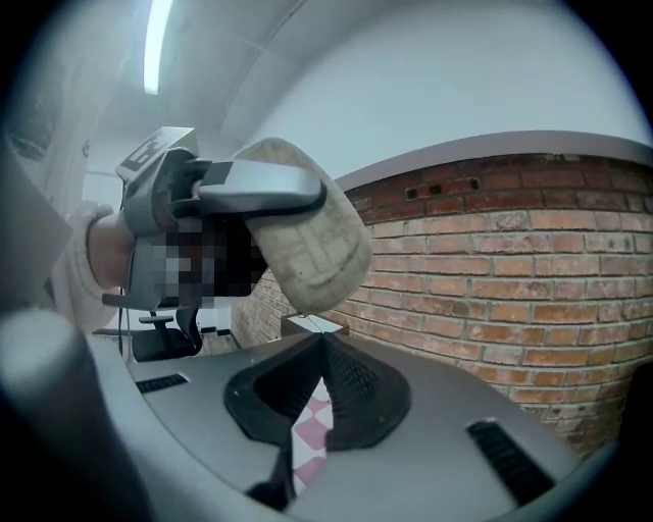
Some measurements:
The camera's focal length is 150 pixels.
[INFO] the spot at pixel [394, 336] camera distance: 17.8 in
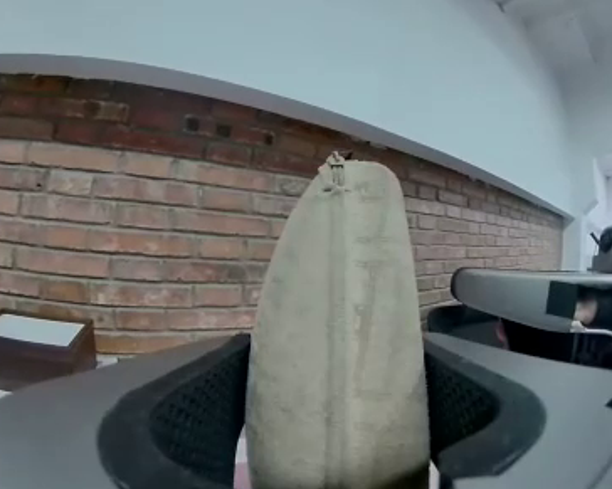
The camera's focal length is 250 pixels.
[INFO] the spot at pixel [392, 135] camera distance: 25.2 in
